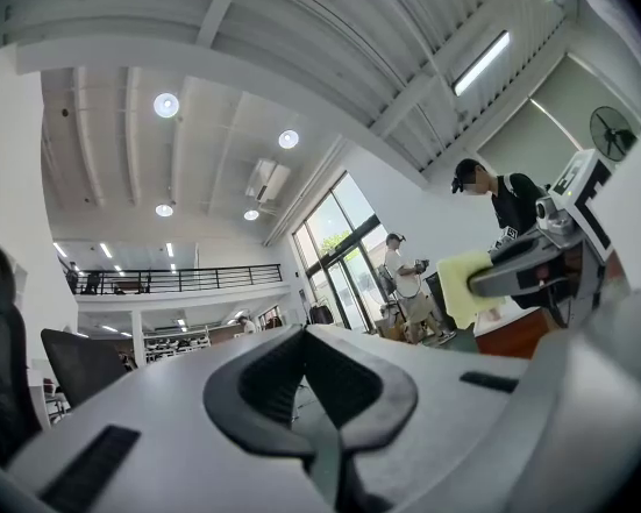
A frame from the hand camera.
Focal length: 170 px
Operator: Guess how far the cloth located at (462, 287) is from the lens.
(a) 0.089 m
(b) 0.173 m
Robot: (b)
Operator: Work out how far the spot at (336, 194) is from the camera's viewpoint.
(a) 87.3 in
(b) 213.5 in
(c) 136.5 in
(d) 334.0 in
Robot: (b)
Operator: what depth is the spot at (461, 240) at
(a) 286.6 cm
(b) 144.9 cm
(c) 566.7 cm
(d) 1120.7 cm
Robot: (a)
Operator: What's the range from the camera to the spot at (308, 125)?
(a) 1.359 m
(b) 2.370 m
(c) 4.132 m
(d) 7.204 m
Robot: (c)
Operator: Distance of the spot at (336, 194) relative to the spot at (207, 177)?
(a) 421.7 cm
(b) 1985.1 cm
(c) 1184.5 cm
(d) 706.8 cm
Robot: (a)
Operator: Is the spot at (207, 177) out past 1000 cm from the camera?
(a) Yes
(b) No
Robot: (b)
